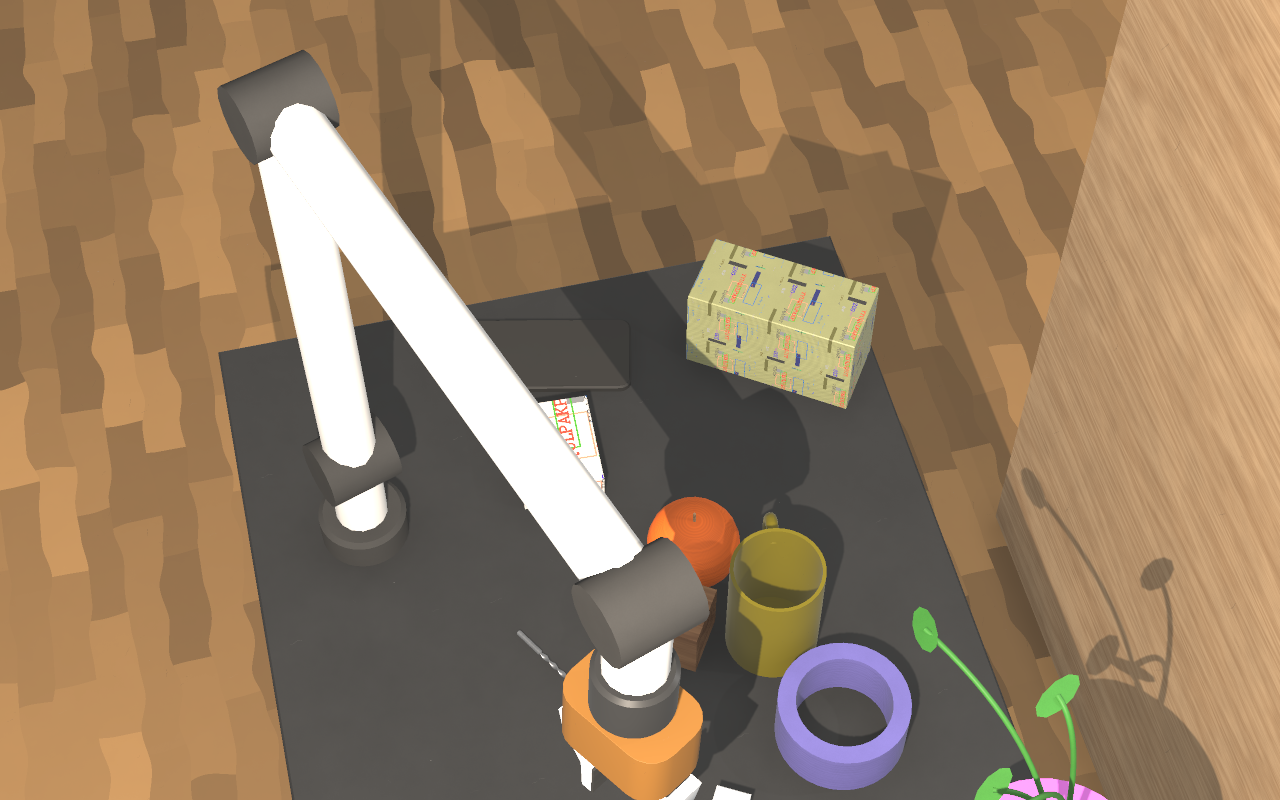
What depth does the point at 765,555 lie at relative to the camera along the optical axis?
1.761m

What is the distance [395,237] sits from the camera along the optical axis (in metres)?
1.372

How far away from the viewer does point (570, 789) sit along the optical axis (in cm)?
172.3

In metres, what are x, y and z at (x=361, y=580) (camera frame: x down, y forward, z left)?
(0.150, 1.830, 0.231)

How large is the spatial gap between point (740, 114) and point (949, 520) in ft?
2.210

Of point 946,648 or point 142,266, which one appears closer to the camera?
point 946,648

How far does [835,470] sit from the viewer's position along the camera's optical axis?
1.893m

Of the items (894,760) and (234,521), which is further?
(234,521)

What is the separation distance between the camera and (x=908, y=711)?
1.709 metres

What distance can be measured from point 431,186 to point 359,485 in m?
1.169

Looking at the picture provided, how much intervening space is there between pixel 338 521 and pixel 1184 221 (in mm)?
753

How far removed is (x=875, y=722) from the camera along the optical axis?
5.764 ft

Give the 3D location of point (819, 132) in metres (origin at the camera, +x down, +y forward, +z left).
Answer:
(-0.354, 2.918, -0.238)

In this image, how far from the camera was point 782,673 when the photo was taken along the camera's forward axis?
1.775 meters

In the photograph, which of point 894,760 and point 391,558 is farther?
point 391,558

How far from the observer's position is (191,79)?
297.0cm

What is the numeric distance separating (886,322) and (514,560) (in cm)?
101.4
